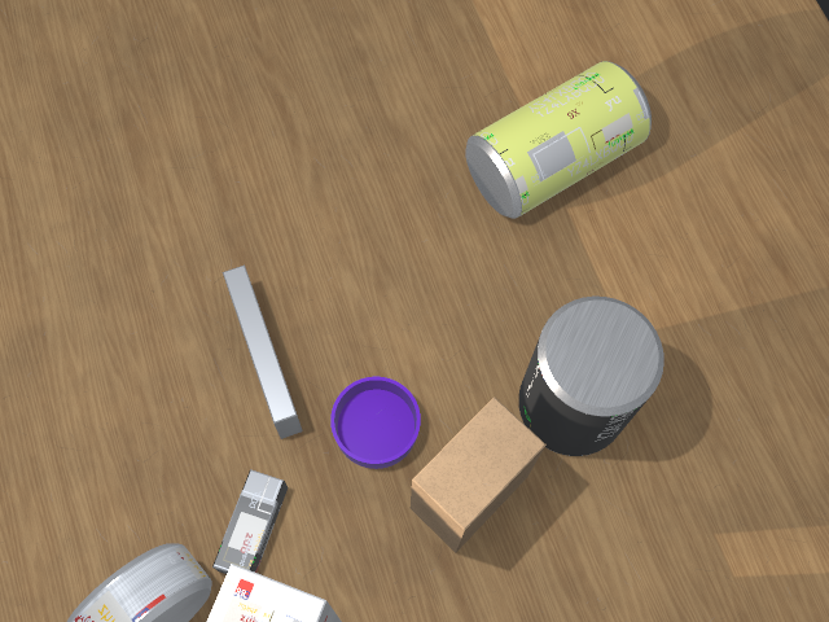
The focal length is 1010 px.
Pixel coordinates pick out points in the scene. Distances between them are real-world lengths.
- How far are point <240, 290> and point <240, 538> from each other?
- 0.160 meters
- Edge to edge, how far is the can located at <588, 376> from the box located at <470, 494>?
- 0.022 meters
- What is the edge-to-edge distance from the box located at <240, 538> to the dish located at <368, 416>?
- 0.041 meters
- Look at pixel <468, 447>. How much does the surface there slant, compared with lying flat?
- 0°
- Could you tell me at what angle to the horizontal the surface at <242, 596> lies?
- 0°
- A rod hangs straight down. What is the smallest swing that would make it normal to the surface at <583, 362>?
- 0°
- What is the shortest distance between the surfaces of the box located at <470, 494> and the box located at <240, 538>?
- 0.082 meters
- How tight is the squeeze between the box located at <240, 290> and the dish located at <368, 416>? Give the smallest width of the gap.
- 0.020 meters
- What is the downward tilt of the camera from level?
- 69°
